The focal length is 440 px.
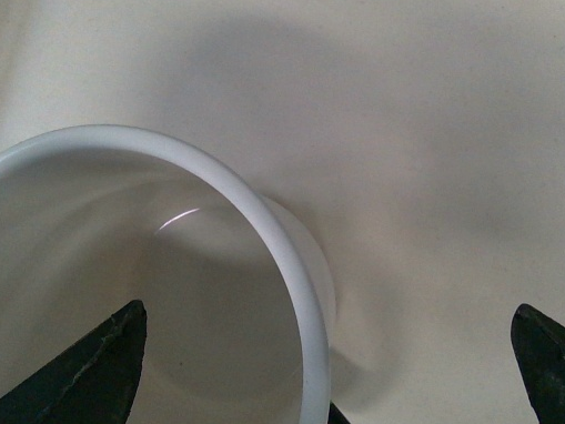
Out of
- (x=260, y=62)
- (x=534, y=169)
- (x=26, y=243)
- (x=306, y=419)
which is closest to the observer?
(x=306, y=419)

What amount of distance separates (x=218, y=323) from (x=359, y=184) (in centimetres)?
7.5

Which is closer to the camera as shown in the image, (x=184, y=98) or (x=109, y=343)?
(x=109, y=343)

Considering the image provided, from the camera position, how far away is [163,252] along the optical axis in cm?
17.5

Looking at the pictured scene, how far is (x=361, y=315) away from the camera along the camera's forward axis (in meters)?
0.16

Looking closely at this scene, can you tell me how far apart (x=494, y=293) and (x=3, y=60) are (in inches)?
8.76

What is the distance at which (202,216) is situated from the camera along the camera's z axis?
17.4 cm

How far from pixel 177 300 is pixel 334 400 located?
70 mm

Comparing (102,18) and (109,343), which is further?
(102,18)

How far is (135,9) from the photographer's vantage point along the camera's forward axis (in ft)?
0.62

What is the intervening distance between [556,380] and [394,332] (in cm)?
7.7

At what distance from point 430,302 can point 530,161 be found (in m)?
0.06

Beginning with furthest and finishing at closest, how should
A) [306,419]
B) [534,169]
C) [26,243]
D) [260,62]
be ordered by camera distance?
[260,62] > [534,169] > [26,243] > [306,419]

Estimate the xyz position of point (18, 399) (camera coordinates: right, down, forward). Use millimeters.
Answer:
(-41, 29, 69)

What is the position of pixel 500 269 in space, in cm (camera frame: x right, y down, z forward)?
(7.8, 2.0, 15.5)

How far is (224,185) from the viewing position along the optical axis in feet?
0.27

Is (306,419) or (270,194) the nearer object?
(306,419)

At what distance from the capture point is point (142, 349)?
3.89 inches

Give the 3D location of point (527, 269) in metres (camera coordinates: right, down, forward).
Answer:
(0.087, 0.020, 0.153)

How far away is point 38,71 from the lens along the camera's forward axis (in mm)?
194

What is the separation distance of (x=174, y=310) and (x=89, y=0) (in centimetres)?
13.8

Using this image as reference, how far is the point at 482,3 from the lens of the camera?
0.17 meters

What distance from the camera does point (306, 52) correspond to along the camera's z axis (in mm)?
174
